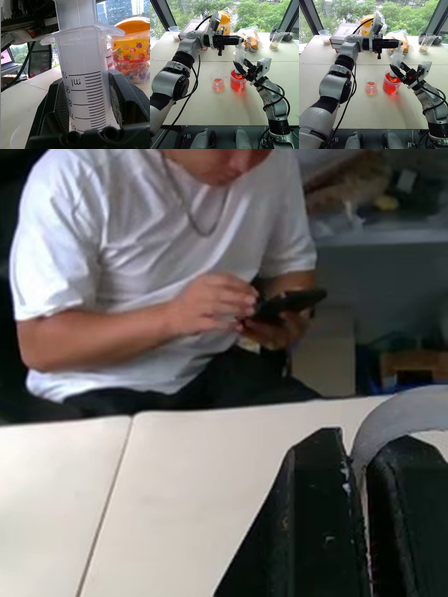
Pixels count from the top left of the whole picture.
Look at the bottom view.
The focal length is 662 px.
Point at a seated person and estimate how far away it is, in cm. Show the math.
Location: (174, 230)
Opposite edges: (18, 208), (304, 201)
Apparent span = sqrt((304 - 18)**2 + (208 - 201)**2) = 286 px
Real span ~ 46.4 cm
Distance = focal length * real span / apparent span = 662 * 46.4 / 286 = 107.4 cm
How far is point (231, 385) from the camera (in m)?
1.08
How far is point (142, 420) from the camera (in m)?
0.64
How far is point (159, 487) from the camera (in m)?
0.54
